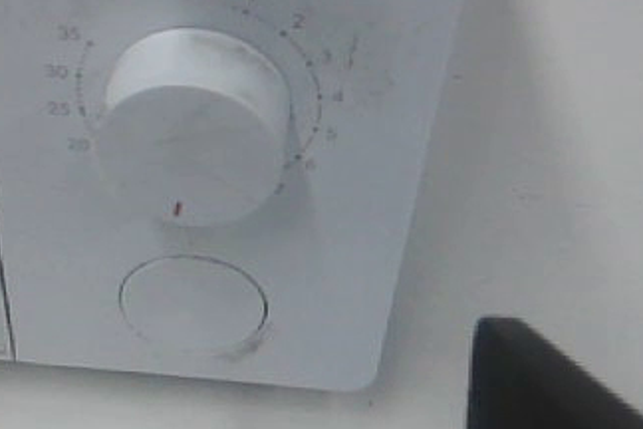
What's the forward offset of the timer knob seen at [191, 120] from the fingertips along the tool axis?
6.8 cm
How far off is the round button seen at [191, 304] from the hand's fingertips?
11.9 cm
